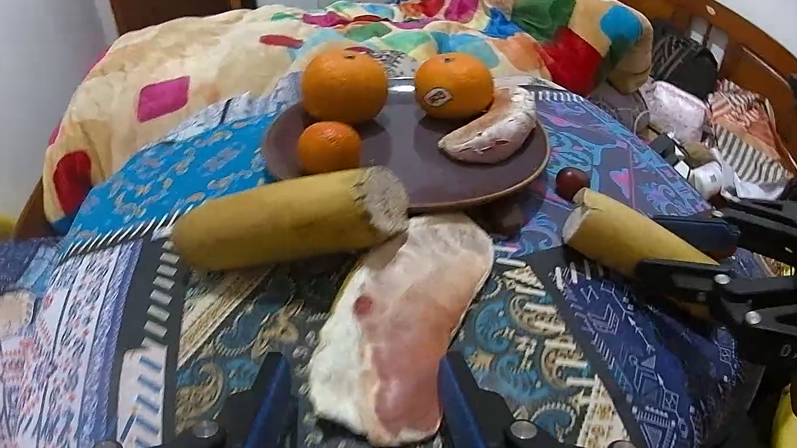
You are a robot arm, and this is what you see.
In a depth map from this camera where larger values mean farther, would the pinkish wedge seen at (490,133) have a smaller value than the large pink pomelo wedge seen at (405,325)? No
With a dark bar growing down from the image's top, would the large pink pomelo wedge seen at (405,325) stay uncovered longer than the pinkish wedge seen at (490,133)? Yes
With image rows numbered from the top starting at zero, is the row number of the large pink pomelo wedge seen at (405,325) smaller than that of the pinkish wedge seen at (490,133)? No
